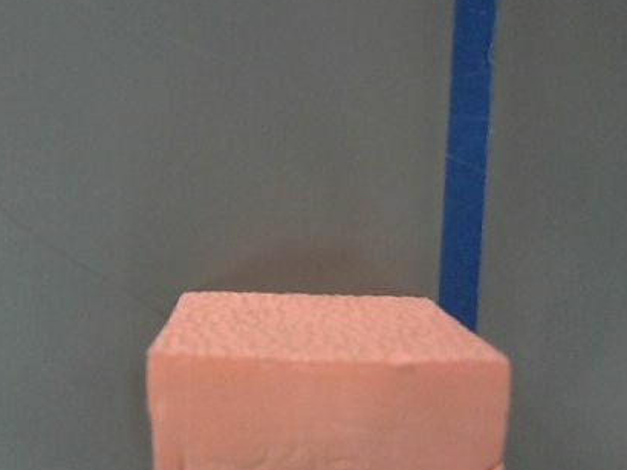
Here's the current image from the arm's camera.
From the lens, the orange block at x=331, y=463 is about 4.6 inches away.
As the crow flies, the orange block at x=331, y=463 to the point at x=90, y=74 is 4.3 inches.
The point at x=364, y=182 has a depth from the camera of 7.0 inches.
